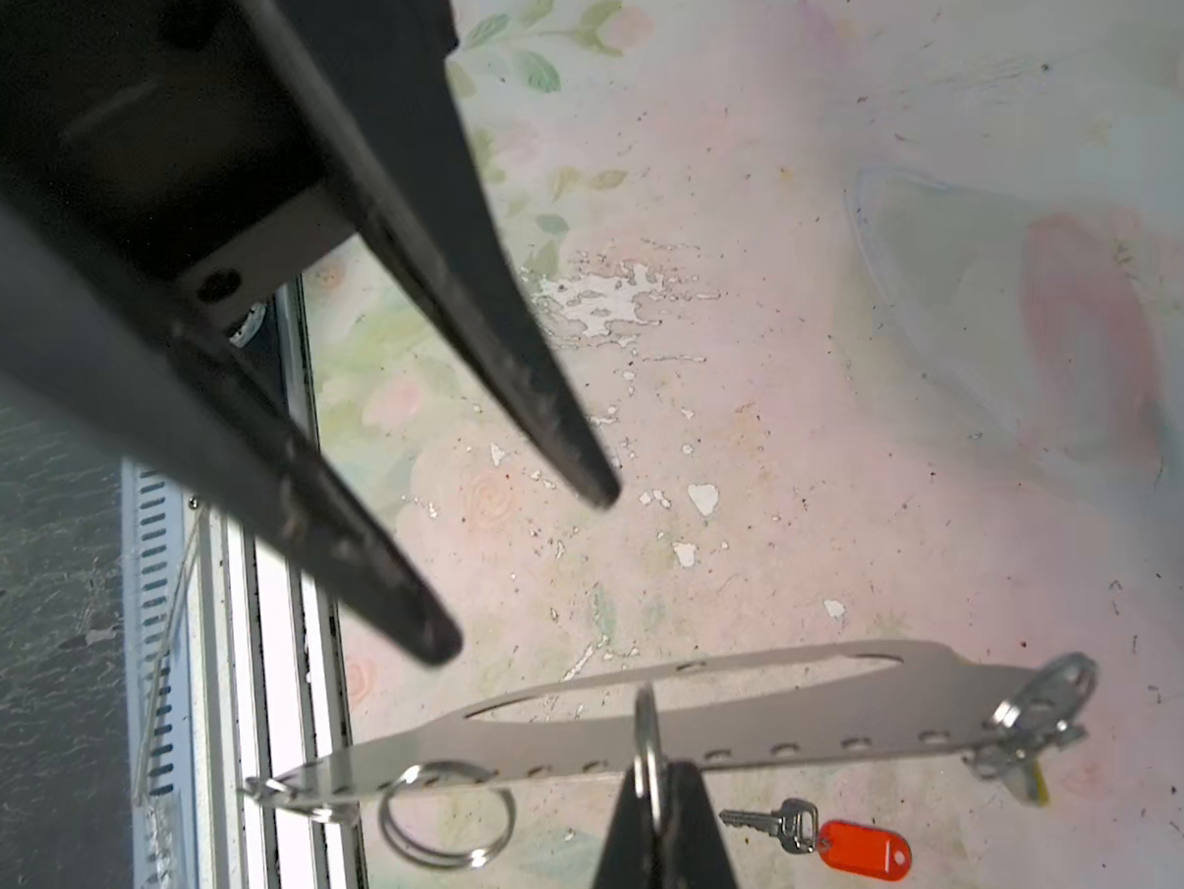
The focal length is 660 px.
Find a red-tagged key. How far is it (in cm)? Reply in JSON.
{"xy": [856, 848], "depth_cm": 36.1}
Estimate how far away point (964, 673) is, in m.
0.374
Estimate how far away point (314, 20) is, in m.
0.071
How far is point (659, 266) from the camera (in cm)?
47.8
